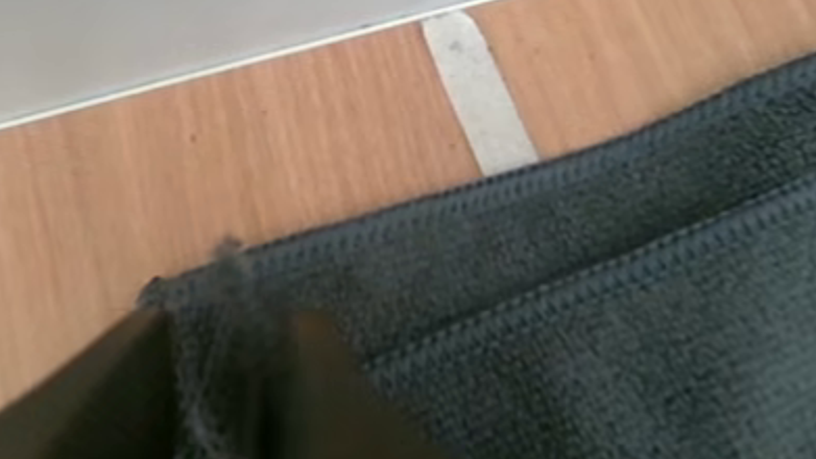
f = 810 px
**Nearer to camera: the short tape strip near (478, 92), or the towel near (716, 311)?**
the towel

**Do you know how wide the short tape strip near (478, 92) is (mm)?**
11 mm

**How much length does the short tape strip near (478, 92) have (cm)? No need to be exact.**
3 cm

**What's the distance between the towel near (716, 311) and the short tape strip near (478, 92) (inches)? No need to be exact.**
2 in

